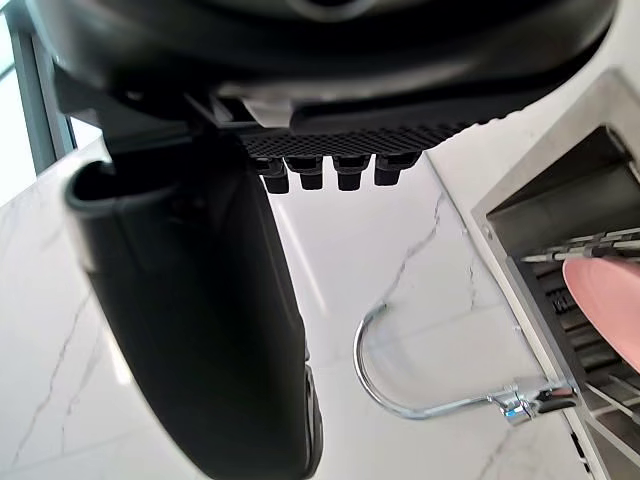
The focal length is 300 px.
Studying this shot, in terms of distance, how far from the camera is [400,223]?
0.651 metres

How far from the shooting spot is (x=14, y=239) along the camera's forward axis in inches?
37.73

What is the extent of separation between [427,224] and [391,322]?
0.218m

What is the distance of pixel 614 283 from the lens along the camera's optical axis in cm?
30.0

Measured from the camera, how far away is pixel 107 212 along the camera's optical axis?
4.4 cm

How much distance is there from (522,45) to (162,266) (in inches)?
2.57

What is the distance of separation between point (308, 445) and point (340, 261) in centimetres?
59.8

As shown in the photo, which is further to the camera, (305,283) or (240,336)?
(305,283)

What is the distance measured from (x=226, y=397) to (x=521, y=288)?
1.701 ft

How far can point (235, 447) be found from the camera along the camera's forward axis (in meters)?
0.061

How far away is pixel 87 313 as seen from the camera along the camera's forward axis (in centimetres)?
82.5

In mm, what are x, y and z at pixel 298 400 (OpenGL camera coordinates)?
(-6, -35, -68)

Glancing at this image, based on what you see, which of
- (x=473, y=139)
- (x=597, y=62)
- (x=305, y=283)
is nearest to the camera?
(x=597, y=62)

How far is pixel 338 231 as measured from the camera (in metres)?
0.681

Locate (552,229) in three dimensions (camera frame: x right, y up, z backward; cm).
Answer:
(33.2, 2.2, -44.2)

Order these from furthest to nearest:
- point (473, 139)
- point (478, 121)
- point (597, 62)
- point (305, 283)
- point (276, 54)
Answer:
1. point (305, 283)
2. point (473, 139)
3. point (597, 62)
4. point (478, 121)
5. point (276, 54)

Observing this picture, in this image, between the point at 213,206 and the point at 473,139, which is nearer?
the point at 213,206

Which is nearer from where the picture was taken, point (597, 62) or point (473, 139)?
point (597, 62)

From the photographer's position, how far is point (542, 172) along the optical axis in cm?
30.6

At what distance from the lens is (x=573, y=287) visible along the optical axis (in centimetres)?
36.4

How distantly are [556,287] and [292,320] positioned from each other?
0.497m

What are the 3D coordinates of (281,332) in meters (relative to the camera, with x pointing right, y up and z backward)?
(-0.009, -0.019, -0.064)

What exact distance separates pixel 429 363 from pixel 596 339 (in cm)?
26.8
